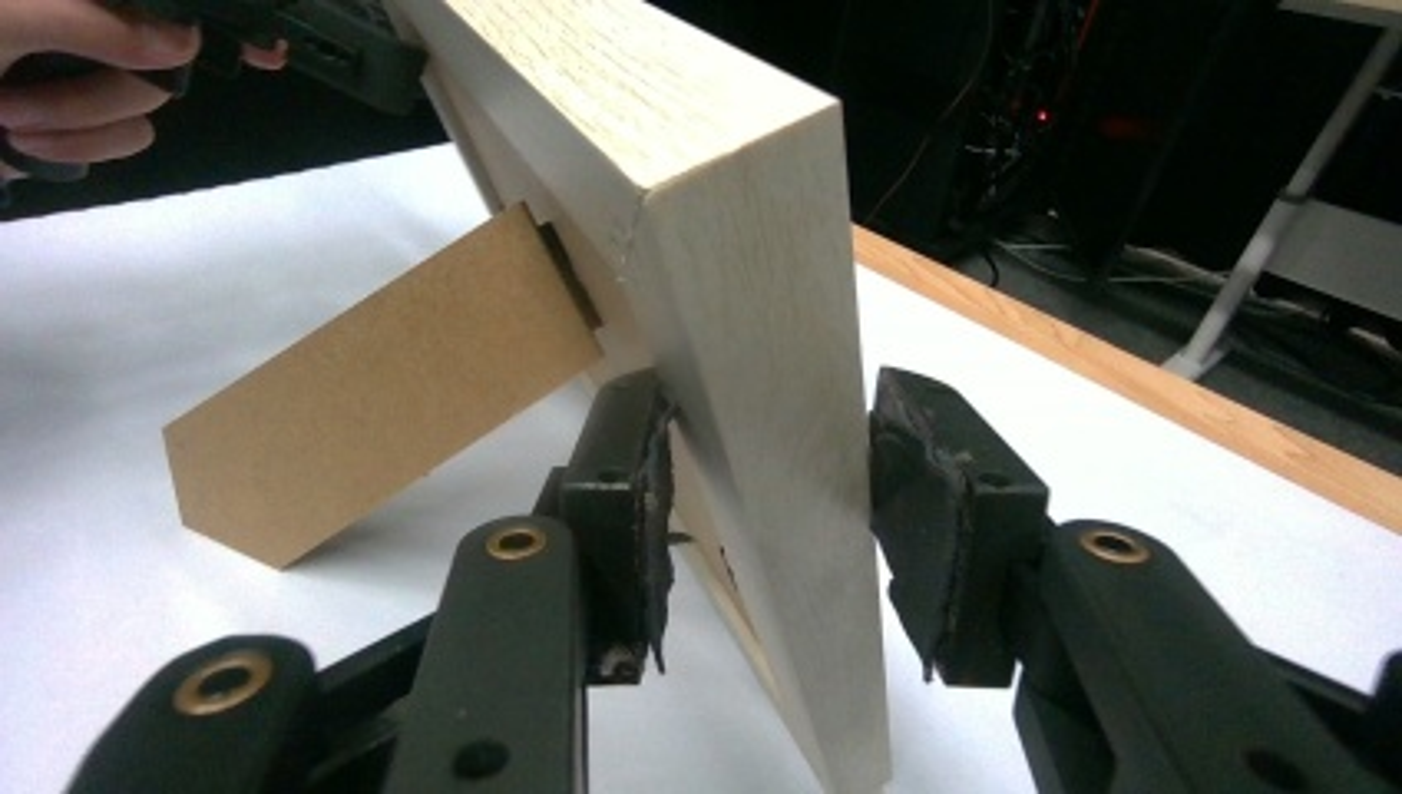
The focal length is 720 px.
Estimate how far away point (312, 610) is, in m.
0.237
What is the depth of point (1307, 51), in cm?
145.0
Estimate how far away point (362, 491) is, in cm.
22.2
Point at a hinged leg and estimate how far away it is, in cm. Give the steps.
Location: (381, 398)
Endpoints: (328, 326), (425, 472)
Size in the image = sqrt((425 - 328)^2 + (472 - 326)^2) = 175 px
True size ≈ 5.0 cm
Distance = focal length * true size / size in the image = 720 * 5.0 / 175 = 20.6 cm
